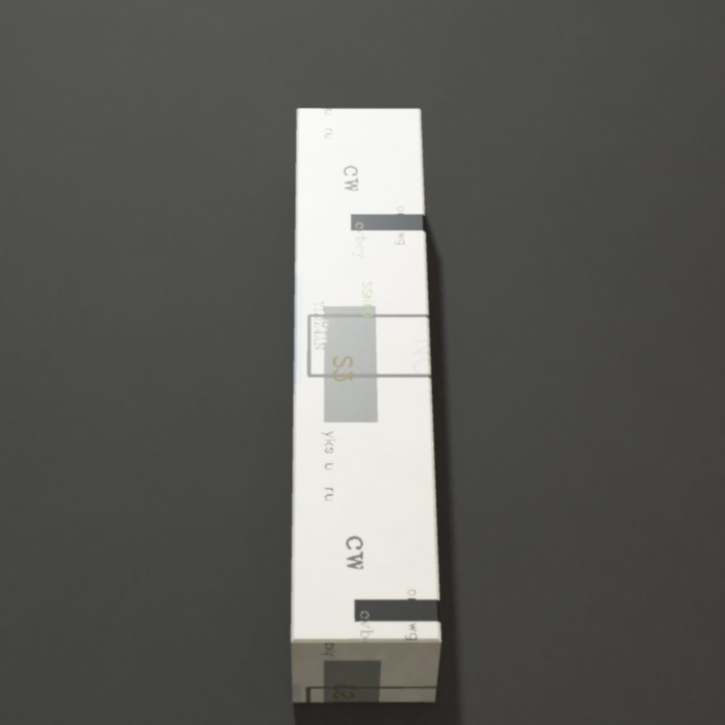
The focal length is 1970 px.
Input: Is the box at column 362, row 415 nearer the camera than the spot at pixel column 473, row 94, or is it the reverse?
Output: Depth-wise, of the box at column 362, row 415 and the spot at pixel column 473, row 94, the nearer is the box at column 362, row 415.
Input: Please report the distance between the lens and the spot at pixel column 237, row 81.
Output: The spot at pixel column 237, row 81 appears at a camera distance of 70.7 cm.
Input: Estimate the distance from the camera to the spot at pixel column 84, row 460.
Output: Looking through the camera, the spot at pixel column 84, row 460 is about 61.2 cm away.
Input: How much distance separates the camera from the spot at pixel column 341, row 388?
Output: The distance from the camera to the spot at pixel column 341, row 388 comes out to 58.3 cm.
